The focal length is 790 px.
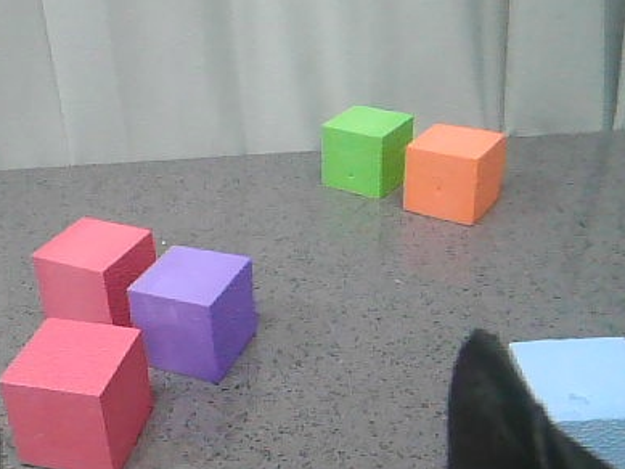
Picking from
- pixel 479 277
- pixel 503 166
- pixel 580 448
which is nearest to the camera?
pixel 580 448

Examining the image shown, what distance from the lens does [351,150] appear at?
706 millimetres

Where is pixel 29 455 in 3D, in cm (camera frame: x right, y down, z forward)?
(-15.9, 12.5, 43.0)

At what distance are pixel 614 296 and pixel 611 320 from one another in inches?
1.19

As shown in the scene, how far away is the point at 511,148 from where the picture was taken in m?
0.798

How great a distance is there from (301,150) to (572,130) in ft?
0.889

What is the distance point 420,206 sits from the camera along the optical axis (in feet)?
2.230

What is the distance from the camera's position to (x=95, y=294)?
0.511 meters

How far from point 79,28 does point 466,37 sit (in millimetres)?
368

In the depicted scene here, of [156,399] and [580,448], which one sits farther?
[156,399]

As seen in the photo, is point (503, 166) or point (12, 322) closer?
point (12, 322)

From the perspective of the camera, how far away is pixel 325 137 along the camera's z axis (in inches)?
28.23

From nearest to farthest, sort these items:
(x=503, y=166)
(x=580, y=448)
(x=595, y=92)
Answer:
(x=580, y=448), (x=503, y=166), (x=595, y=92)

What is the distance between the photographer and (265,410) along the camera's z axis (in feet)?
1.547

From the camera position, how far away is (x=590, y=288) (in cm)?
57.7

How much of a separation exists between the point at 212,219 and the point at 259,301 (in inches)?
5.54

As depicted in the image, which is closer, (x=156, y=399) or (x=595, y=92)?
(x=156, y=399)

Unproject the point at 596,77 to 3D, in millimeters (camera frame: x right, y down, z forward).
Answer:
(271, -150, 796)

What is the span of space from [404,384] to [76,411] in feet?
0.653

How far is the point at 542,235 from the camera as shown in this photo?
2.116 ft

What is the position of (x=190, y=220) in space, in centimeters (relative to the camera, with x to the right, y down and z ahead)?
(-10.8, -1.2, 68.9)

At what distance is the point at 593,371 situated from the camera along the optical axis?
0.407 metres

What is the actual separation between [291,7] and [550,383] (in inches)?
18.68
